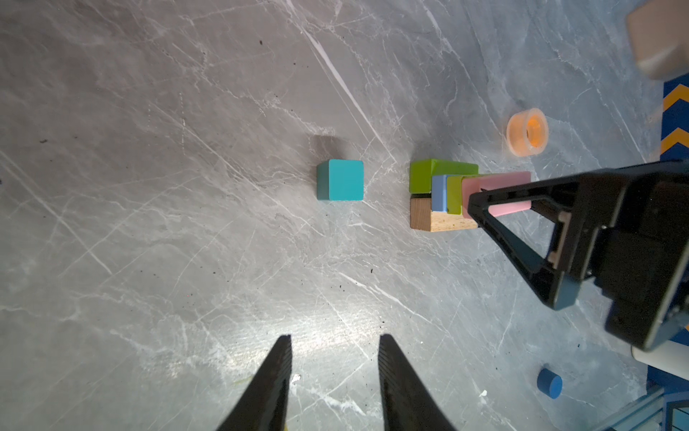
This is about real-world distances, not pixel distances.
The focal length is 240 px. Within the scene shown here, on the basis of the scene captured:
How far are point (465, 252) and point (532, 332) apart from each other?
0.171 metres

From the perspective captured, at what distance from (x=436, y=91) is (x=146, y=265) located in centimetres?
29.7

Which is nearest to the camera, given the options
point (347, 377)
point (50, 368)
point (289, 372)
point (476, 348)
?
point (289, 372)

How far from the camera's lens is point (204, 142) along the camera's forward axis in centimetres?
17.7

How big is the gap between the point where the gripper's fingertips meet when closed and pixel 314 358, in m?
0.142

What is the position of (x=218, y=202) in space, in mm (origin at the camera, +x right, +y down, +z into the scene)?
(-88, -6, 182)

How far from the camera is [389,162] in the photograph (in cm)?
23.7

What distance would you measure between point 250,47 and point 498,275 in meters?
0.352

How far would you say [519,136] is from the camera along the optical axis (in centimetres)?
28.6

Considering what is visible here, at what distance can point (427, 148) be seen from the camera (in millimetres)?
253

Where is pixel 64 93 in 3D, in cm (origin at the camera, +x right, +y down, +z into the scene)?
(-16.7, -6.8, 14.8)

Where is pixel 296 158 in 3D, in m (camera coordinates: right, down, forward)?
(-0.033, -0.041, 0.203)

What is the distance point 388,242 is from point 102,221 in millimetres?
222

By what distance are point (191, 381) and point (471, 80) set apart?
0.379 metres

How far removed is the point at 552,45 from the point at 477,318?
354 mm

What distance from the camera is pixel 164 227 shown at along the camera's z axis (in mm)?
170

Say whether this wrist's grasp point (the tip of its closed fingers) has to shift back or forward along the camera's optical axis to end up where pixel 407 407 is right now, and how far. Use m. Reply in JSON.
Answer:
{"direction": "back", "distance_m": 0.033}

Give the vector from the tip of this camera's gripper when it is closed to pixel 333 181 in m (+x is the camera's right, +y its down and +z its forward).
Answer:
(-0.001, -0.072, 0.090)

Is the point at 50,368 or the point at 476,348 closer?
the point at 50,368

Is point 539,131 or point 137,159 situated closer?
point 137,159

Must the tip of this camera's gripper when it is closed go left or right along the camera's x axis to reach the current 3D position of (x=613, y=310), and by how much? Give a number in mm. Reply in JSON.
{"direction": "right", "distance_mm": 125}

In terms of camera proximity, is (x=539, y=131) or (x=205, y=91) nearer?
(x=205, y=91)

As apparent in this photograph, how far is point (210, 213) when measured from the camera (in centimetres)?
18.0

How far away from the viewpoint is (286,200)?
201mm

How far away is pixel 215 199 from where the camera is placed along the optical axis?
0.181 m

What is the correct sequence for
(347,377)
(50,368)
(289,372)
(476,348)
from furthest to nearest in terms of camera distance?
(476,348) > (347,377) > (50,368) > (289,372)

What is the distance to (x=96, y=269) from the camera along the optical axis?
157 millimetres
